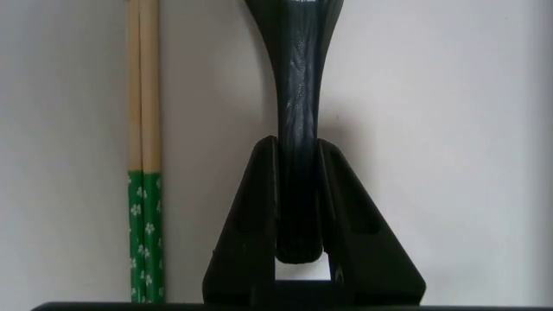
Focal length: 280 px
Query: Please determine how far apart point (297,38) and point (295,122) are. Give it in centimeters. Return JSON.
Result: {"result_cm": 3.3}
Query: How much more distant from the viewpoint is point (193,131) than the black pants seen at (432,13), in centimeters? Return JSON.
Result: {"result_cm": null}
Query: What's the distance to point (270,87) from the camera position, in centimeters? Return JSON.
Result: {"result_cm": 13.8}
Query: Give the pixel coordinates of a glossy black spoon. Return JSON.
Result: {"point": [297, 103]}
